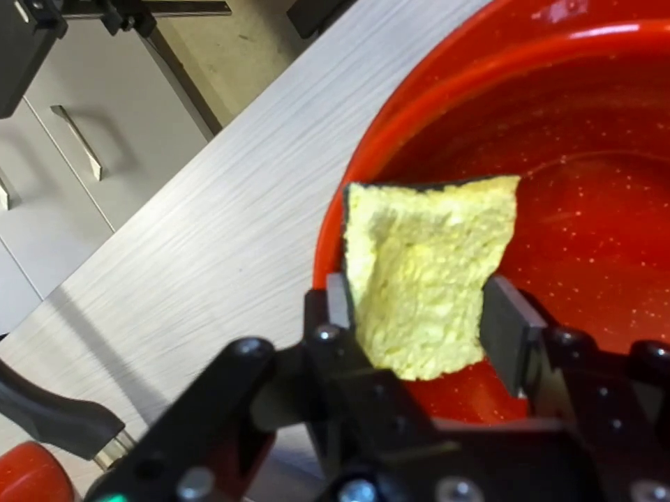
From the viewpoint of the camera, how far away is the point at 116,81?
1183 mm

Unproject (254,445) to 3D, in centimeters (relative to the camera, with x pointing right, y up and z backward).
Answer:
(-1.9, -4.5, -11.7)

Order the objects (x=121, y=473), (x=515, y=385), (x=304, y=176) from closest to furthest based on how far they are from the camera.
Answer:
(x=121, y=473)
(x=515, y=385)
(x=304, y=176)

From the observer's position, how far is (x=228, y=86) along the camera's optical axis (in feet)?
4.443

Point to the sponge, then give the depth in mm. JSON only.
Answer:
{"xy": [433, 240], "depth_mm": 156}

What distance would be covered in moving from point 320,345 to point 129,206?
41.25 inches

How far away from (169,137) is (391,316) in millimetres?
1186

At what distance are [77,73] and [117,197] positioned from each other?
0.308 metres

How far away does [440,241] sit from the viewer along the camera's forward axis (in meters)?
0.157

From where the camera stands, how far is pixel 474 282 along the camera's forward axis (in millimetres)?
163

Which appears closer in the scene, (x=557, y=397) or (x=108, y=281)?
(x=557, y=397)

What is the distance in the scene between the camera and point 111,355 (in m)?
0.360

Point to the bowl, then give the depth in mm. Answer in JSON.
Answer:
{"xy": [618, 229], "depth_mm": 177}

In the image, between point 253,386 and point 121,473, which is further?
point 253,386

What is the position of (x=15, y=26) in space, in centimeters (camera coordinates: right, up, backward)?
(-31.5, 22.1, -49.3)

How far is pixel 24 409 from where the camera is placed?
0.300 metres

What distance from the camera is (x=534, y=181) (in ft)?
0.590

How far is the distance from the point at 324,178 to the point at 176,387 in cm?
19.7

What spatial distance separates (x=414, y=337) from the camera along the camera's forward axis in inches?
6.50
